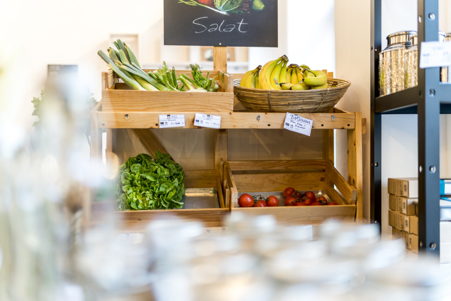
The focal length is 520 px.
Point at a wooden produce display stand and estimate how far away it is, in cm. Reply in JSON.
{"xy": [227, 170], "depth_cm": 249.4}
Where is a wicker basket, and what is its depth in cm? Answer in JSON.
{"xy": [291, 98], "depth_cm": 229.4}
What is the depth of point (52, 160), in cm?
103.0
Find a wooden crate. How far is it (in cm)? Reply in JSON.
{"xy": [191, 214], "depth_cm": 227.7}
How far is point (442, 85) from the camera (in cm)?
184.7
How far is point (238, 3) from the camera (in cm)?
259.6
